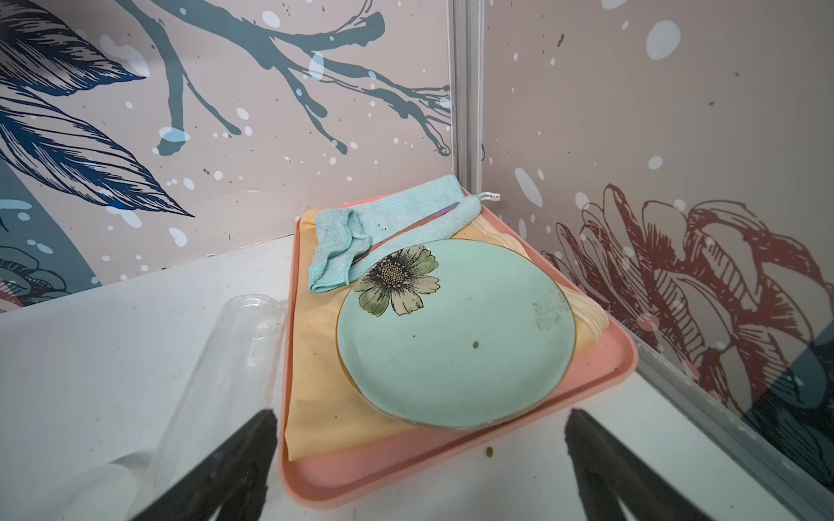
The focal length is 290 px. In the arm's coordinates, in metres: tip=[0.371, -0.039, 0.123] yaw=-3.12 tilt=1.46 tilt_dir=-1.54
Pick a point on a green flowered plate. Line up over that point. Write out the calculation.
Green flowered plate: pixel (455, 338)
Spot straight below the gripper: below the picture
Gap right in the picture ~ 0.024 m
Gap up in the picture ~ 0.120 m
Picture right, in the arm's axes = (cos(yaw), sin(yaw)) = (cos(-3.12), sin(-3.12)) = (-1.000, -0.022)
Picture up, in the arm's axes = (-sin(yaw), cos(yaw)) = (0.022, -1.000)
Move = gap right * picture right + gap up * picture up = 0.024 * (-1.000, -0.022) + 0.120 * (0.022, -1.000) = (-0.021, -0.121) m
Goal = tip + move = (0.371, -0.039) + (-0.021, -0.121) = (0.350, -0.160) m
Distance to move = sqrt((-0.021)**2 + (-0.121)**2) = 0.123 m
Lined up to begin with (within 0.02 m)? 0.123 >= 0.02, so no
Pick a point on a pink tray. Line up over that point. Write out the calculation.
Pink tray: pixel (406, 469)
Spot straight below the gripper: below the picture
Gap right in the picture ~ -0.015 m
Gap up in the picture ~ 0.032 m
Picture right, in the arm's axes = (cos(yaw), sin(yaw)) = (cos(-3.12), sin(-3.12)) = (-1.000, -0.022)
Picture up, in the arm's axes = (-sin(yaw), cos(yaw)) = (0.022, -1.000)
Move = gap right * picture right + gap up * picture up = -0.015 * (-1.000, -0.022) + 0.032 * (0.022, -1.000) = (0.016, -0.032) m
Goal = tip + move = (0.371, -0.039) + (0.016, -0.032) = (0.387, -0.071) m
Distance to move = sqrt(0.016**2 + (-0.032)**2) = 0.036 m
Lined up to begin with (within 0.02 m)? 0.036 >= 0.02, so no
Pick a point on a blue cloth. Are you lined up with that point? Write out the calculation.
Blue cloth: pixel (352, 235)
Spot straight below the gripper: below the picture
Gap right in the picture ~ -0.096 m
Gap up in the picture ~ 0.282 m
Picture right, in the arm's axes = (cos(yaw), sin(yaw)) = (cos(-3.12), sin(-3.12)) = (-1.000, -0.022)
Picture up, in the arm's axes = (-sin(yaw), cos(yaw)) = (0.022, -1.000)
Move = gap right * picture right + gap up * picture up = -0.096 * (-1.000, -0.022) + 0.282 * (0.022, -1.000) = (0.102, -0.280) m
Goal = tip + move = (0.371, -0.039) + (0.102, -0.280) = (0.473, -0.319) m
Distance to move = sqrt(0.102**2 + (-0.280)**2) = 0.298 m
Lined up (within 0.02 m)? 0.298 >= 0.02, so no
